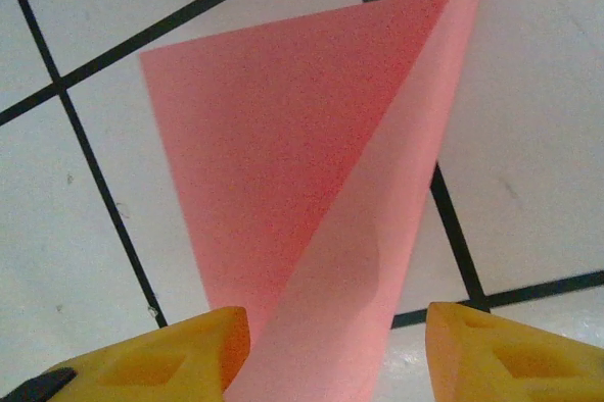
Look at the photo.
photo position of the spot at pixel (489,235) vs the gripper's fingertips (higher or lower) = higher
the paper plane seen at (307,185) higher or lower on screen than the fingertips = higher
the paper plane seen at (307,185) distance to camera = 4.3 inches
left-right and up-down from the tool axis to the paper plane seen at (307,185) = 0.3 inches to the left, 0.9 inches up
